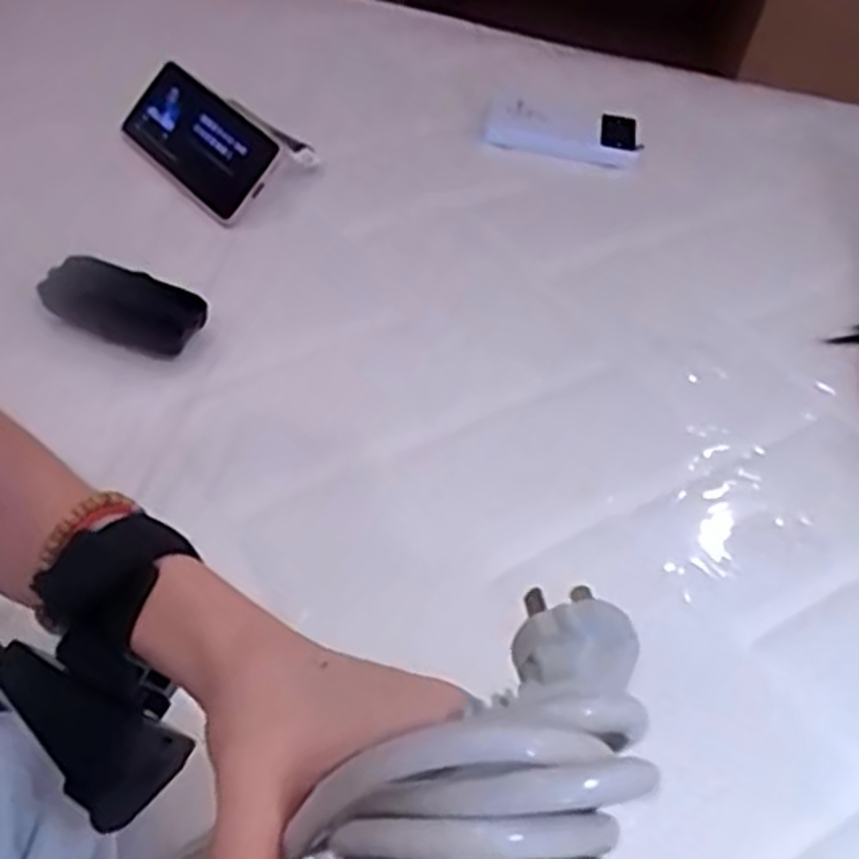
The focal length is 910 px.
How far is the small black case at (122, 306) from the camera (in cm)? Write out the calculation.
Opposite edges: (43, 279), (199, 331)
Physical size: about 11.4 cm
Apparent size = sqrt((199 - 43)^2 + (331 - 279)^2) = 164 px
Depth = focal length * physical size / apparent size = 910 * 11.4 / 164 = 63.3 cm
